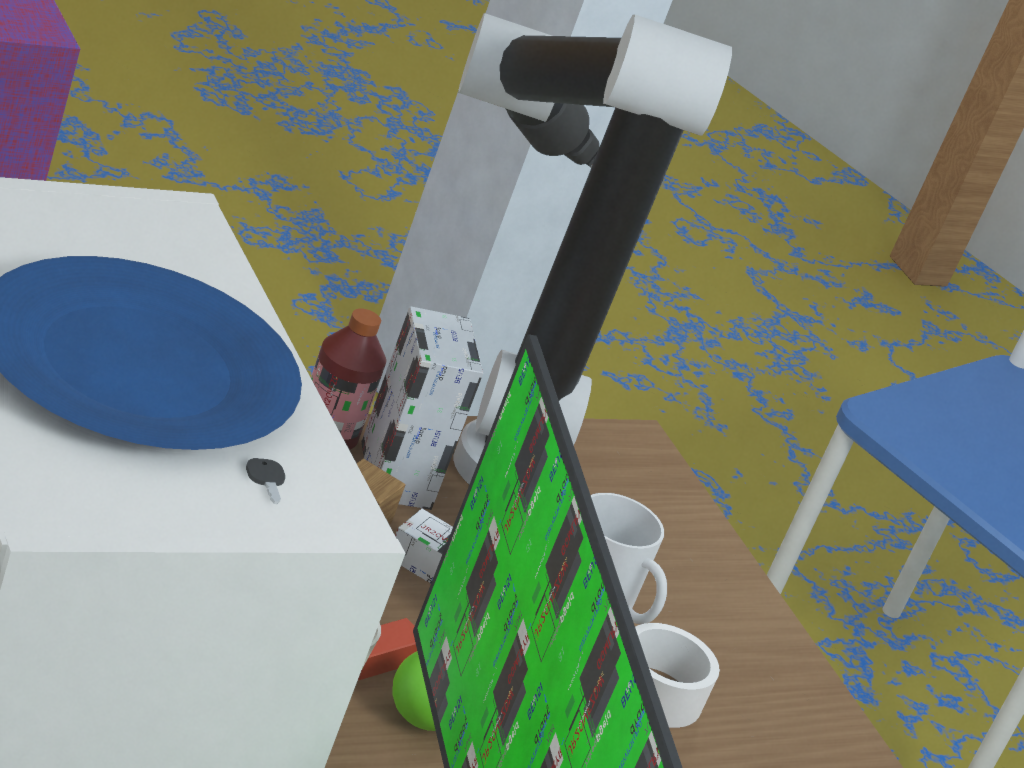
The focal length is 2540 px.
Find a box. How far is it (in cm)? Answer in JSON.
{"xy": [423, 402], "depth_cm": 246.2}
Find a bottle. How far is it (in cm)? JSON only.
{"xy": [350, 373], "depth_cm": 252.0}
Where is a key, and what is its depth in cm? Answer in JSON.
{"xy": [267, 475], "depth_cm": 166.8}
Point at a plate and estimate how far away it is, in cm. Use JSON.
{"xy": [143, 353], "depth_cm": 174.0}
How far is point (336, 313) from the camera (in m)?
3.994
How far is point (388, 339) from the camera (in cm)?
380.9
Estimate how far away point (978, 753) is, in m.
3.240
